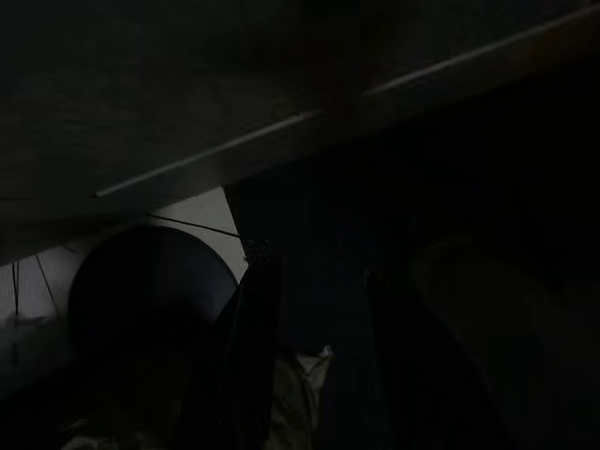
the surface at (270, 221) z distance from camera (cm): 65.7
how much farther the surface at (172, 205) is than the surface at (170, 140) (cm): 43.3
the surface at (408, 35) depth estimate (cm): 19.5
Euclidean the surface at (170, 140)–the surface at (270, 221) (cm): 41.5
